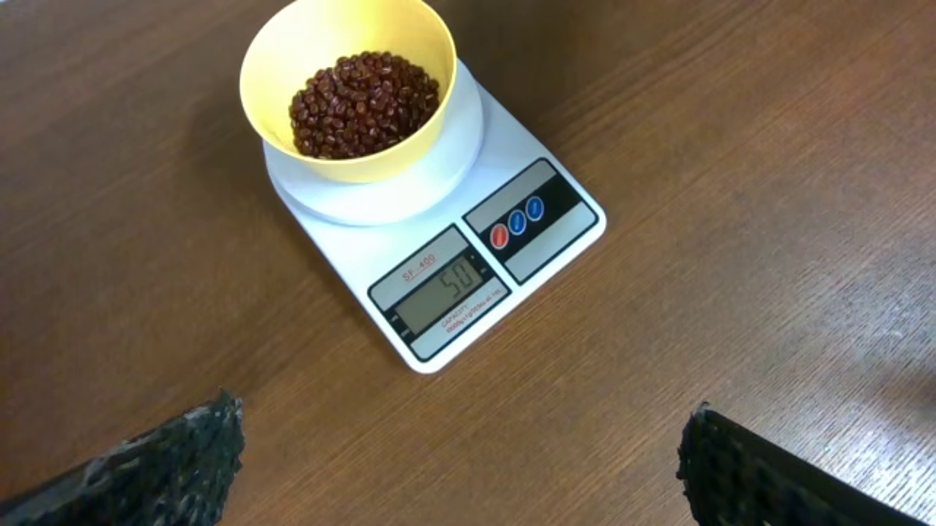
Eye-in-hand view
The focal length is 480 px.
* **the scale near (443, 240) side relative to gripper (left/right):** left
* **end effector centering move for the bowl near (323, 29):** left 89 millimetres, then up 74 millimetres
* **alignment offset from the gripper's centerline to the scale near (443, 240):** left 15 millimetres, then down 43 millimetres
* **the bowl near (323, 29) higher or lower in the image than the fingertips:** higher
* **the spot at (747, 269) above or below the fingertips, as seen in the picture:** above
